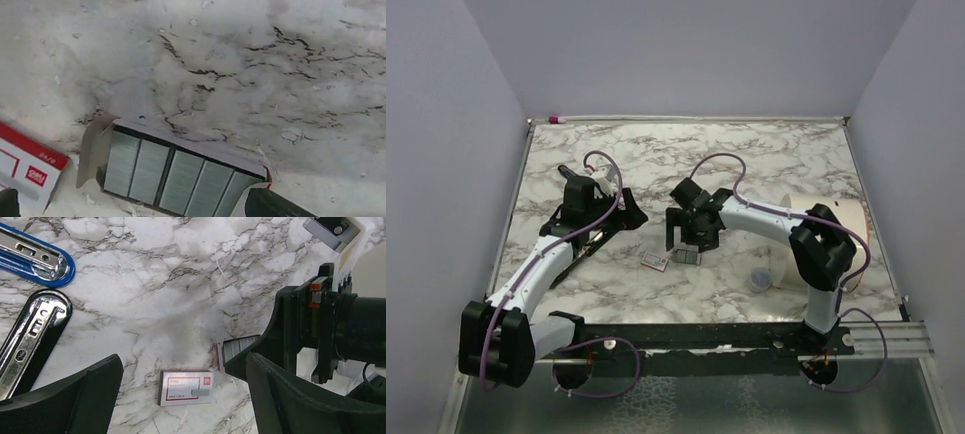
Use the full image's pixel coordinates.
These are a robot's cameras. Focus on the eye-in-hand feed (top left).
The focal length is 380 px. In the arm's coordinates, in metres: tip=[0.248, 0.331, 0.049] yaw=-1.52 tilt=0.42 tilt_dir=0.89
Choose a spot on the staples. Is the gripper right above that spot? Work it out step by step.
Staples: at (172, 178)
Where the gripper would land: (150, 162)
Offset right in the image ≈ 0.010 m
Offset up in the image ≈ -0.007 m
Image right, in the arm's axes = (cos(yaw), sin(yaw)) = (cos(-1.52), sin(-1.52)) = (0.051, -0.999)
Image up, in the arm's axes = (-sin(yaw), cos(yaw)) = (0.999, 0.051)
Move = offset right · image right + offset up · image up = 0.010 · (0.051, -0.999) + (-0.007) · (0.999, 0.051) = (-0.006, -0.010) m
Goal = tip + move = (0.248, 0.331) + (-0.006, -0.010) = (0.242, 0.321) m
Length of the move = √((-0.006)² + (-0.010)²) = 0.012 m
Lined up (within 0.02 m)? 0.012 < 0.02, so yes
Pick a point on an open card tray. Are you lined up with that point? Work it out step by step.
Open card tray: at (90, 150)
Where the gripper would land: (150, 162)
Offset right in the image ≈ -0.030 m
Offset up in the image ≈ -0.002 m
Image right, in the arm's axes = (cos(yaw), sin(yaw)) = (cos(-1.52), sin(-1.52)) = (0.051, -0.999)
Image up, in the arm's axes = (-sin(yaw), cos(yaw)) = (0.999, 0.051)
Move = offset right · image right + offset up · image up = -0.030 · (0.051, -0.999) + (-0.002) · (0.999, 0.051) = (-0.004, 0.030) m
Goal = tip + move = (0.248, 0.331) + (-0.004, 0.030) = (0.244, 0.361) m
Length of the move = √((-0.004)² + 0.030²) = 0.030 m
Lined up (within 0.02 m)? 0.030 ≥ 0.02, so no
